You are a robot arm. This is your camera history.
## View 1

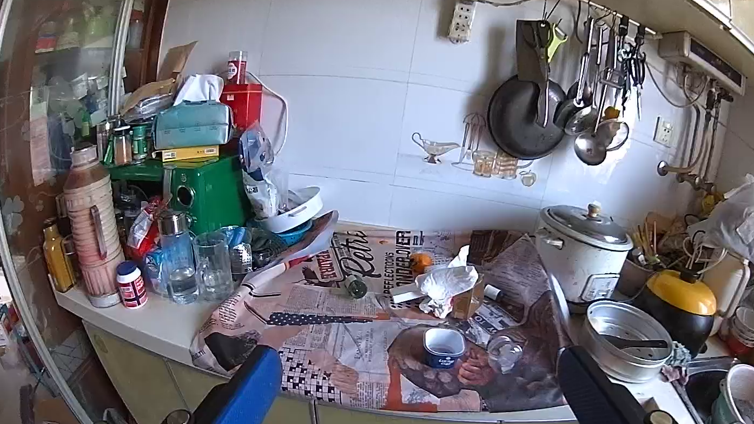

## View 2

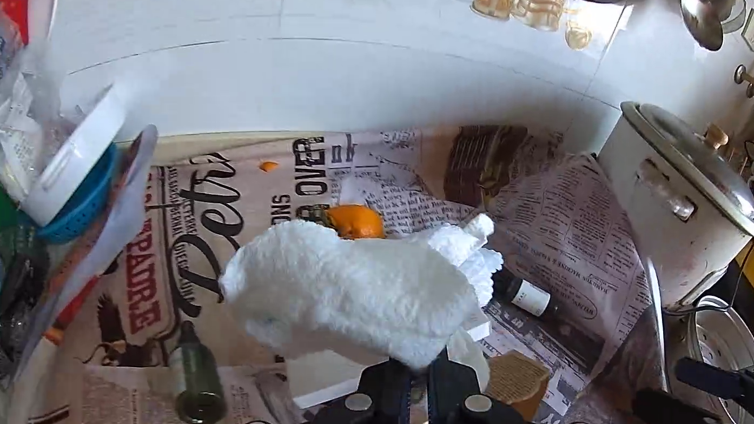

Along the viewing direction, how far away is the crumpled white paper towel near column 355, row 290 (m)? 0.096 m.
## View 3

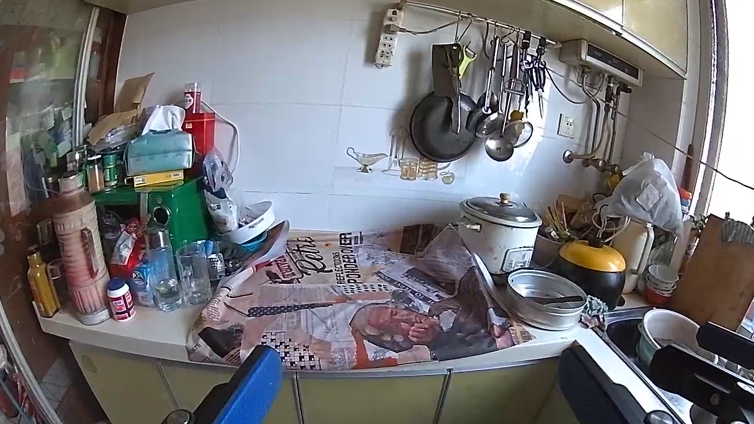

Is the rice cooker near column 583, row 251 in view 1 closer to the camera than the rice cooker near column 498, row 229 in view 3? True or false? True.
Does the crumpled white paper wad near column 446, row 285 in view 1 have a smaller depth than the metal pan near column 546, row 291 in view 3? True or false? True.
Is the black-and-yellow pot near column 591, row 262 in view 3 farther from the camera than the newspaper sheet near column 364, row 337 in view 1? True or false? True.
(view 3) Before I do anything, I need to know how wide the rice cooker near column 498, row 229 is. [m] 0.227 m.
